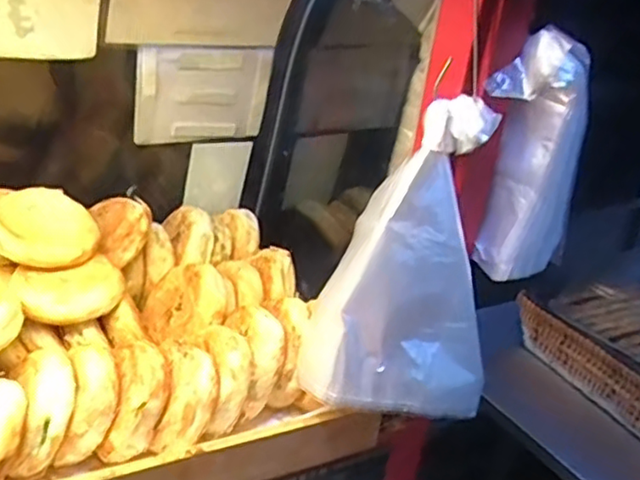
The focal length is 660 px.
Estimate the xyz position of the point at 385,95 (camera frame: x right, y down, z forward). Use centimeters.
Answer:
(8.6, -19.0, 87.2)

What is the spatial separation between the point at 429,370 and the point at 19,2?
0.498m

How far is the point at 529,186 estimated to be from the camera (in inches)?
20.90

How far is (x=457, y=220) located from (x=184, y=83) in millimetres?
385

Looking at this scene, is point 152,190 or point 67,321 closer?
point 67,321

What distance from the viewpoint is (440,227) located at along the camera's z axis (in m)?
0.530

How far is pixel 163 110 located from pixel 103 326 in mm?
271

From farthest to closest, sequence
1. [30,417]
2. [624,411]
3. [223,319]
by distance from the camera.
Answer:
[624,411] → [223,319] → [30,417]

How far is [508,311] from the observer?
123.0cm

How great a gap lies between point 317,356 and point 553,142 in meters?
0.252

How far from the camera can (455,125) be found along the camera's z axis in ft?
1.664

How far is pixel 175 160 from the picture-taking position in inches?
34.70

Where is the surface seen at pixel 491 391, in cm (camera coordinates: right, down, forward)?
(27.5, 24.3, 105.8)

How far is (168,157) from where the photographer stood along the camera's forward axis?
881 mm

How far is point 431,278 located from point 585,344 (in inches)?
26.62

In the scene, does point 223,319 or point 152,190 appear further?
point 152,190

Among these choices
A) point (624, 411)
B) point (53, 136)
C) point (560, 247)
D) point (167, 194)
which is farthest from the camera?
point (624, 411)

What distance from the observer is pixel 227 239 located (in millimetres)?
821

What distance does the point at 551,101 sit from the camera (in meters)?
0.504

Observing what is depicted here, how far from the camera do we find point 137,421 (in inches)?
21.11

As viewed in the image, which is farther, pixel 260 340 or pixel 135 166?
pixel 135 166

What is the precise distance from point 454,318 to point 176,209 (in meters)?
0.431

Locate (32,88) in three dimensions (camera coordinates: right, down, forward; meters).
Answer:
(-0.363, -0.191, 0.820)
